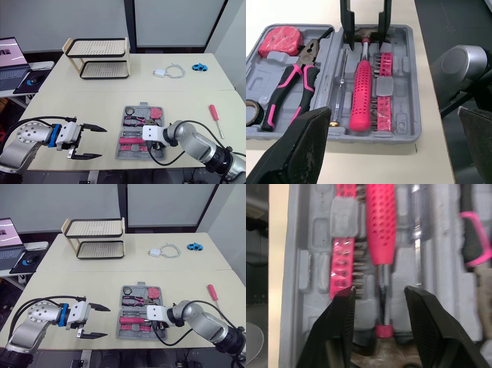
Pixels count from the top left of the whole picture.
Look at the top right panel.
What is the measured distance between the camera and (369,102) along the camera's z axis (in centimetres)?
22.6

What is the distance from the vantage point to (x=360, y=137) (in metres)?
0.200

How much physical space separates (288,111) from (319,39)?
13.0cm

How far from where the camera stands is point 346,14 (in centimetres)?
24.6

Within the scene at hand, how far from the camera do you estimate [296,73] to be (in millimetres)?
259

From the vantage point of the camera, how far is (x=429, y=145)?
0.677 ft

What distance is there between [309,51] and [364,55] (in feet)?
0.288

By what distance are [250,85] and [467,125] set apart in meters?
0.278

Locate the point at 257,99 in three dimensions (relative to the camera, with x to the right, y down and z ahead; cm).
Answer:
(-14.6, 1.0, 25.0)

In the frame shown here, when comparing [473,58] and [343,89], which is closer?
[343,89]

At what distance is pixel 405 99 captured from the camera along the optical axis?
9.30 inches

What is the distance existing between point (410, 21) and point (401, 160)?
0.810ft

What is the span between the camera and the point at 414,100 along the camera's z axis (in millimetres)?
226

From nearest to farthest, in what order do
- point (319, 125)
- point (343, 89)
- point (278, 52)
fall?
point (319, 125)
point (343, 89)
point (278, 52)

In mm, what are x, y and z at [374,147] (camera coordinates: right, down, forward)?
(7, 63, 209)

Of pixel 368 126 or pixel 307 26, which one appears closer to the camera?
pixel 368 126

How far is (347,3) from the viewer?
24.5cm

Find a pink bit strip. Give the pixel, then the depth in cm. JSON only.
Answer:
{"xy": [384, 108], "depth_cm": 22.2}
